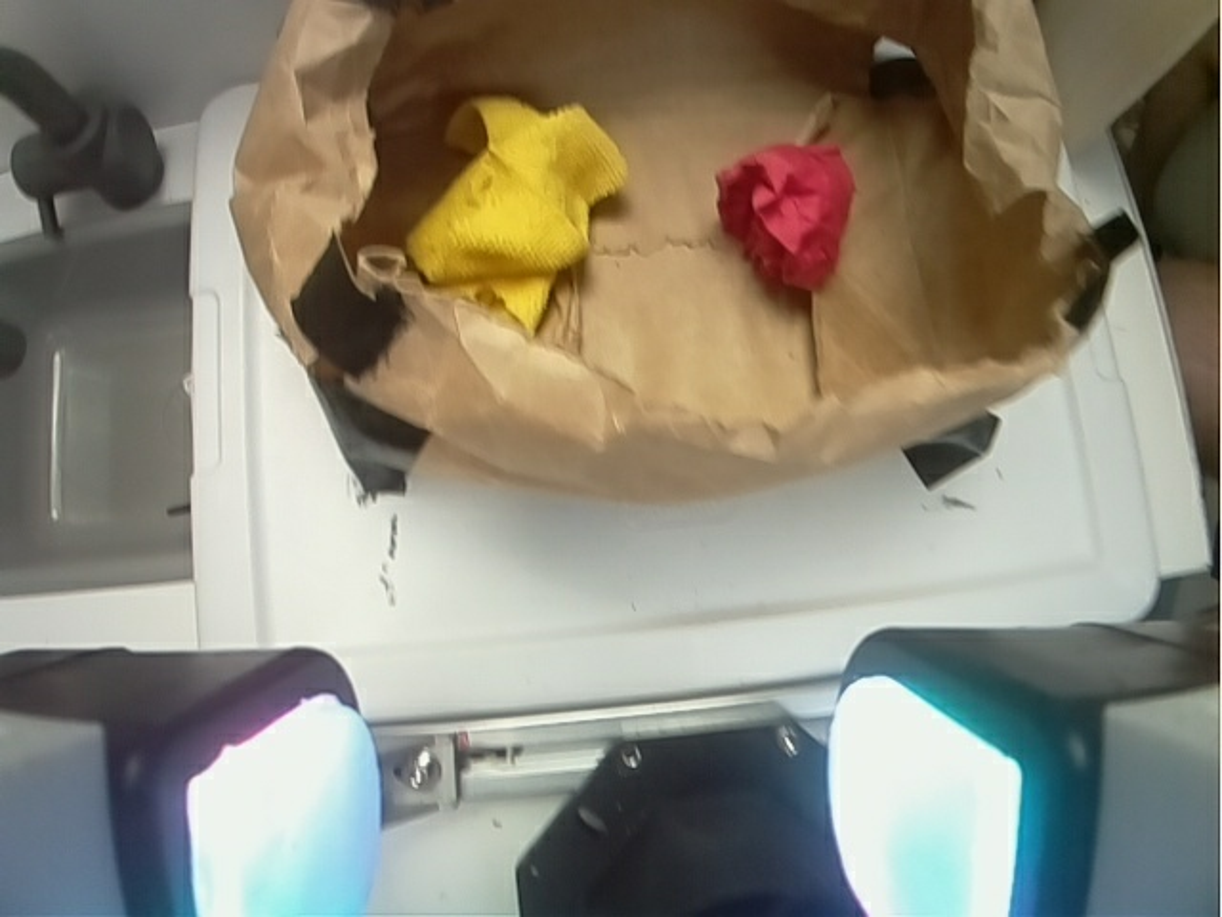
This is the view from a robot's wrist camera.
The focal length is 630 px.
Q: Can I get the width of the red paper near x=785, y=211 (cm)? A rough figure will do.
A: 5 cm
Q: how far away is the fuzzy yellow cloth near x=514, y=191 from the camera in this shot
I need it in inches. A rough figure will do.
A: 9 in
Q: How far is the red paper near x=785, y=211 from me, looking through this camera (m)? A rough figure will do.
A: 0.23 m
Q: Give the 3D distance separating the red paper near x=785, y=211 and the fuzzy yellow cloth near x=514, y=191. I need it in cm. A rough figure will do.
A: 10 cm
